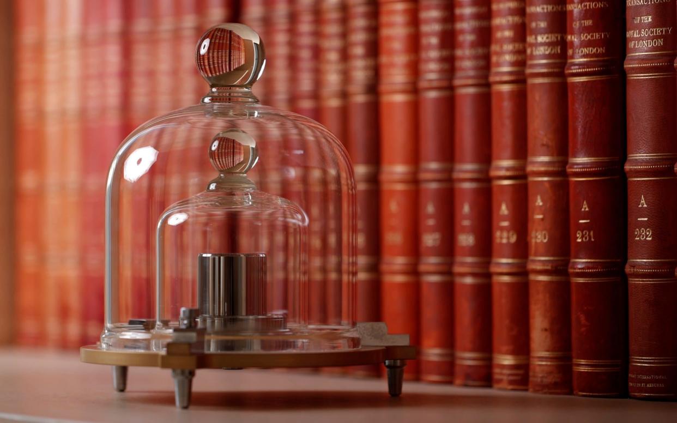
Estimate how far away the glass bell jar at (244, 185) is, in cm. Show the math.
Edge pixels: (228, 22), (228, 336)
Real size ~ 19.3 cm
Size in pixels = 336 - 22 = 314 px
Focal length ~ 1880 px
Distance = focal length * real size / size in pixels = 1880 * 19.3 / 314 = 115.6 cm
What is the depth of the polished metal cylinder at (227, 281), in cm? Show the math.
Edge pixels: (197, 285), (266, 284)
Real size ~ 4.0 cm
Size in pixels = sqrt((266 - 197)**2 + (285 - 284)**2) = 69 px
Distance = focal length * real size / size in pixels = 1880 * 4.0 / 69 = 109.0 cm
